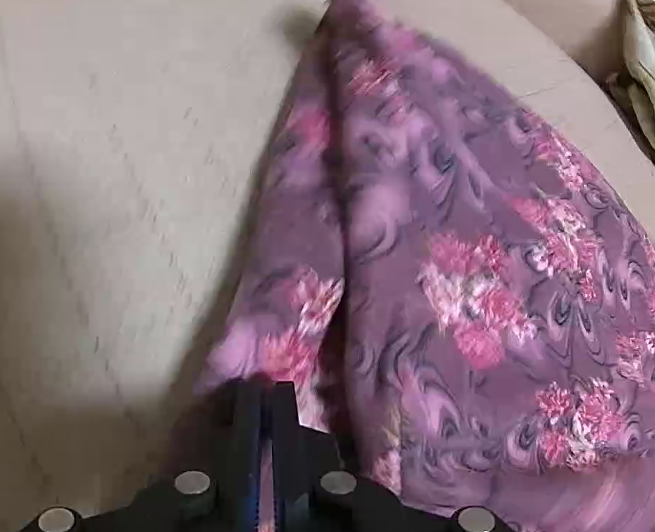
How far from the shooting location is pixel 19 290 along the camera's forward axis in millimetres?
121

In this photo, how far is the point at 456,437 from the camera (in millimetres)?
153

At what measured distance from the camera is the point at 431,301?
16.7cm

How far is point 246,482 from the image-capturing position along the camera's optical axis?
0.078 meters

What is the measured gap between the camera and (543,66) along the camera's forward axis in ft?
1.468

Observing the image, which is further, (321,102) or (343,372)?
(321,102)

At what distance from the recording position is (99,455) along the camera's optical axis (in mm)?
116

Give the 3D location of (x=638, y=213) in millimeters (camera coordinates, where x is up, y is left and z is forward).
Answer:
(64, -363, 417)

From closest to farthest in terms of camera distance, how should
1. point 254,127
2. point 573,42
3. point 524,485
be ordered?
1. point 524,485
2. point 254,127
3. point 573,42

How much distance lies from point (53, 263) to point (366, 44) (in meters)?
0.181

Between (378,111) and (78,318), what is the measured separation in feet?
0.496

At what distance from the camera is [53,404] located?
0.115 m

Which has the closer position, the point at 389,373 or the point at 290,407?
the point at 290,407

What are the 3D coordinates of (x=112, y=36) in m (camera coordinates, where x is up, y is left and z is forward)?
(0.117, 0.103, 0.179)

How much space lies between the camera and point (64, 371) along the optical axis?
12.0cm

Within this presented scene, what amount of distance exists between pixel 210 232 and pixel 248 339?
5.2 centimetres

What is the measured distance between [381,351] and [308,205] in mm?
62

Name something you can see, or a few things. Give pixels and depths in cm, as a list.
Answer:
- purple floral garment (487,257): 19.3 cm
